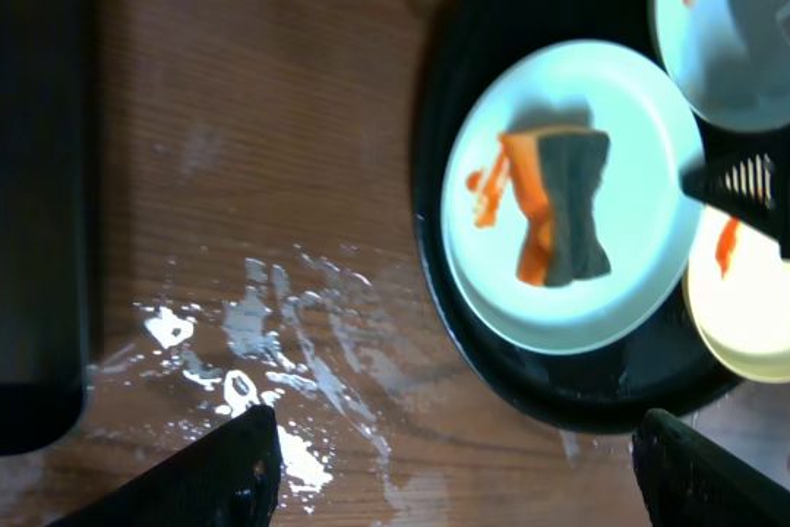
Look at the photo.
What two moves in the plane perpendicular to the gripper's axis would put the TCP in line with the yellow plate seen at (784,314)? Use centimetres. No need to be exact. right by 26 centimetres / down by 13 centimetres
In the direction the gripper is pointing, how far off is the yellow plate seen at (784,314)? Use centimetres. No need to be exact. around 25 centimetres
